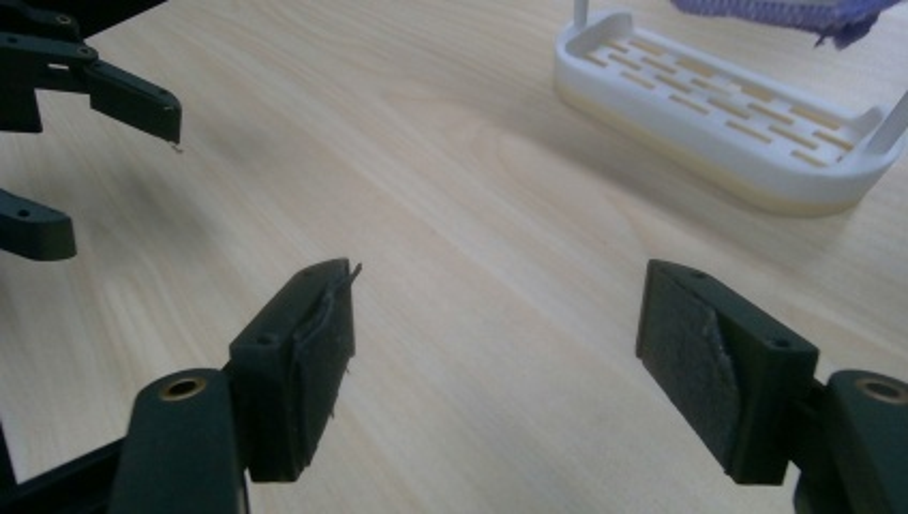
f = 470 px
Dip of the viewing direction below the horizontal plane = 54 degrees
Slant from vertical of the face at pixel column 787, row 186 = 2 degrees
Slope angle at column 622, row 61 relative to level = 1 degree
